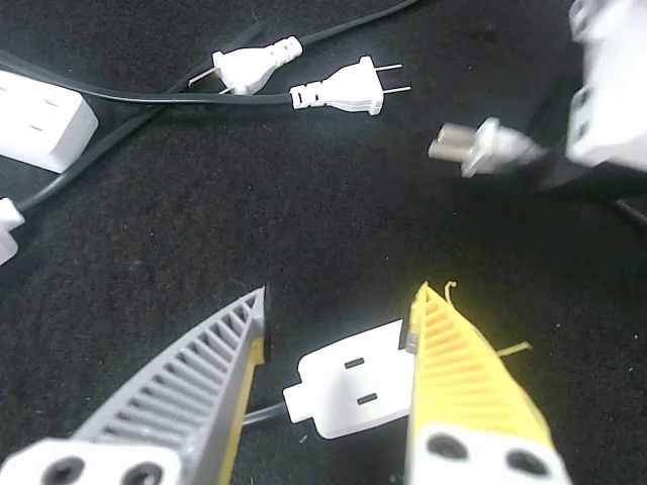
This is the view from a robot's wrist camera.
(1) Given 6 cm, is the outlet socket @ column 349, row 389 nearer the camera than that? Write 1 for yes and 0 for no.
Solution: 0
(2) How far does the camera sit from pixel column 494, row 229? In cm, please. Round it. Number only.
Solution: 19
(3) i need the depth for pixel column 238, row 20
In cm, please. Round it. Number only.
Solution: 22
(4) Pixel column 624, row 89 is less than 24 cm from camera, true? Write 1 for yes and 0 for no.
Solution: 1
(5) What is the depth value of pixel column 523, row 50? In cm, please. Round it. Number only.
Solution: 22
(6) how far between the outlet socket @ column 349, row 389 and pixel column 238, row 20
In cm, please. Round it. Number only.
Solution: 18
(7) Of the two, pixel column 178, row 328 and pixel column 595, row 101, which is closest to the camera?
Solution: pixel column 595, row 101
